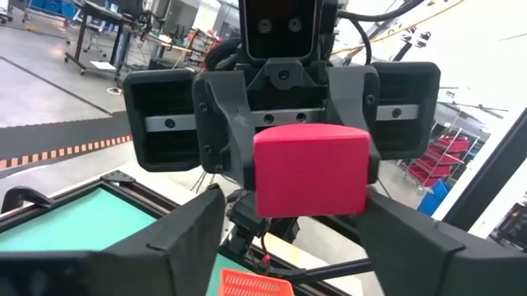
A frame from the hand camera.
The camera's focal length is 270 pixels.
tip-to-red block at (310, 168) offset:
right 0.2 inches, up 0.8 inches, back 0.7 inches
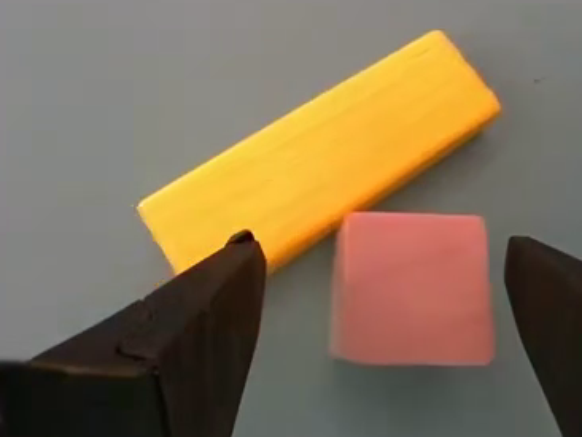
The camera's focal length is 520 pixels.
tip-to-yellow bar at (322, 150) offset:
left 0.6 inches, up 0.6 inches, forward 0.9 inches
